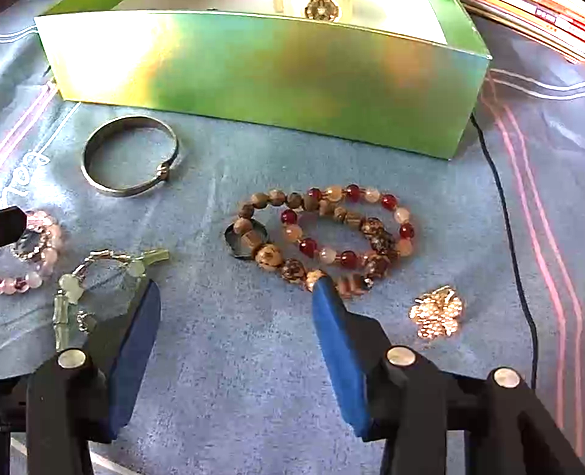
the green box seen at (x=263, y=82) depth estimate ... 19 centimetres
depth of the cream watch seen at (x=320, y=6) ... 28 centimetres
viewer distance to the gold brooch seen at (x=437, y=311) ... 15 centimetres
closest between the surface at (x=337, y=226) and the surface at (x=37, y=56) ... the surface at (x=337, y=226)
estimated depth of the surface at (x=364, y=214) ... 19 centimetres
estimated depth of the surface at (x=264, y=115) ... 21 centimetres
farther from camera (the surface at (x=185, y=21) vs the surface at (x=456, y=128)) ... the surface at (x=456, y=128)
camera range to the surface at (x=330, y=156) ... 21 centimetres
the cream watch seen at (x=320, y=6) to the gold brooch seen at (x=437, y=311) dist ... 26 centimetres
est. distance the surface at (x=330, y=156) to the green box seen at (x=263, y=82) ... 6 centimetres
